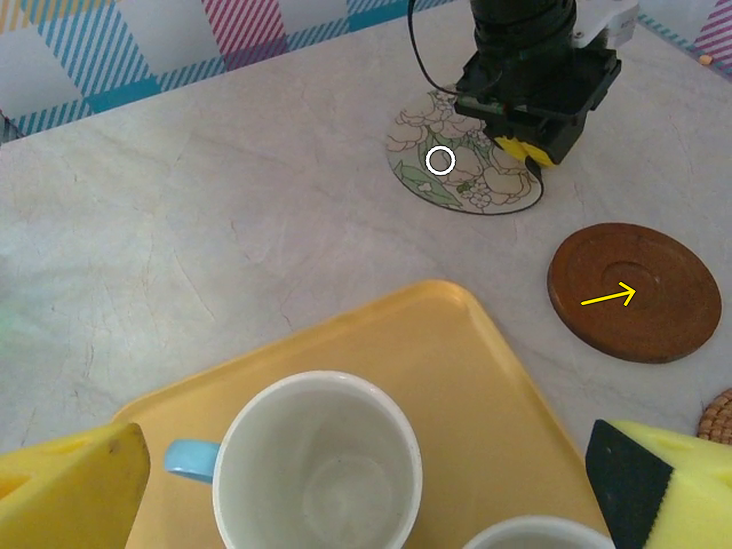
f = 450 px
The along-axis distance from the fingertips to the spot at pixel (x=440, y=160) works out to 13.6 in.
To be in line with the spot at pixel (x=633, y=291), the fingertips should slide 7.4 in right.
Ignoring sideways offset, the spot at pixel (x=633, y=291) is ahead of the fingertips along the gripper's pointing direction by 8.2 in.
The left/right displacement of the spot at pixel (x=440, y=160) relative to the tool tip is 2.7 in right.
